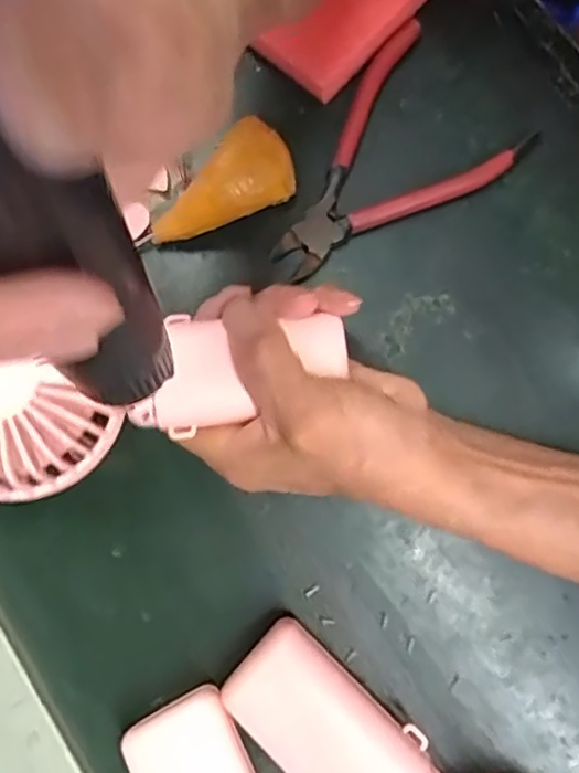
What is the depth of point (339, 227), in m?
0.347
